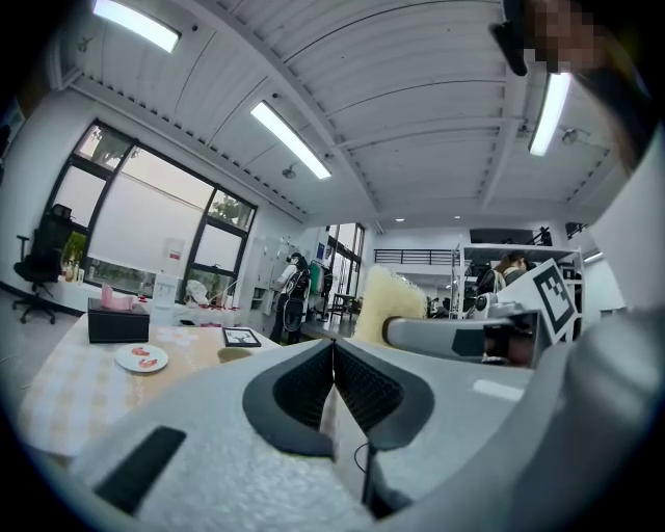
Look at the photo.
Q: Please tell me whether point <248, 176> or point <293, 126> is farther from the camera. Tell me briefly.
A: My answer is point <248, 176>.
Q: Please tell me whether point <297, 211> or point <243, 170> is farther from the camera. Tell me briefly.
A: My answer is point <297, 211>.
Q: Please tell me whether point <356, 156> or point <262, 215> is farther from the camera. Tell me briefly.
A: My answer is point <262, 215>.
Q: Please report the distance between the lens and point <283, 324>. Tell me briefly.
A: 7.2 feet.
